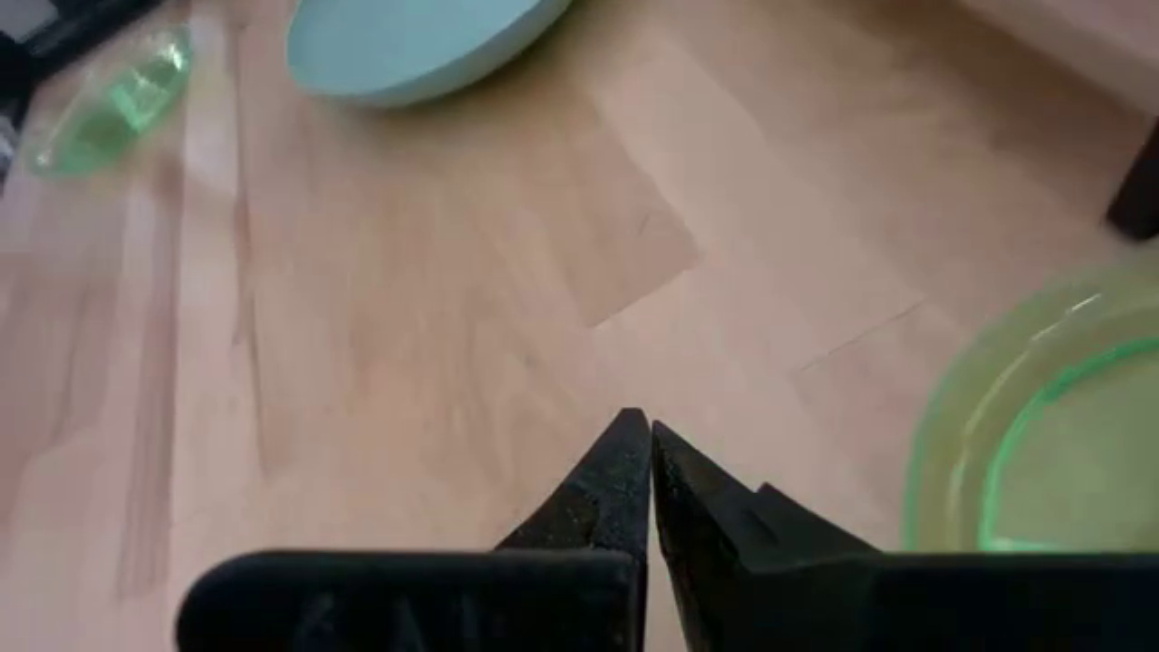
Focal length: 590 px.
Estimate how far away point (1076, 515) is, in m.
0.133
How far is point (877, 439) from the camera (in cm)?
15.6
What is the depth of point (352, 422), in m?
0.223
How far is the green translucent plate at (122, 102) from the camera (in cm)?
45.0
